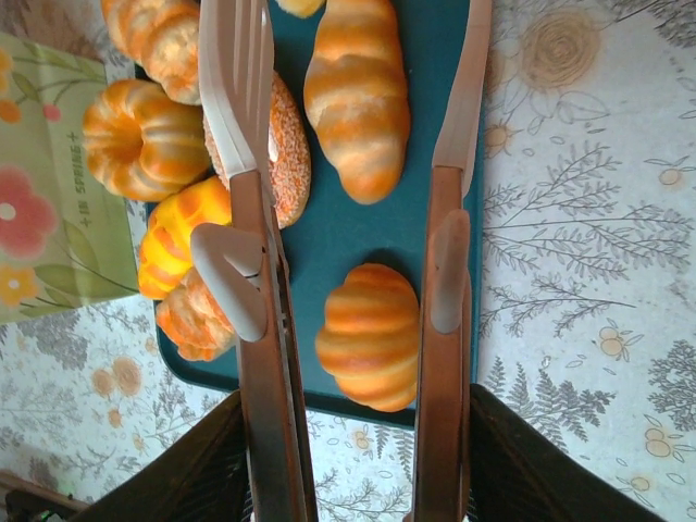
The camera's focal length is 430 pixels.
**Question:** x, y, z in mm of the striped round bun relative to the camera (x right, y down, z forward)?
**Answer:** 12, 37, 240

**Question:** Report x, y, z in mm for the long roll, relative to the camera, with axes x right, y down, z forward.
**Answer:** 4, -91, 233

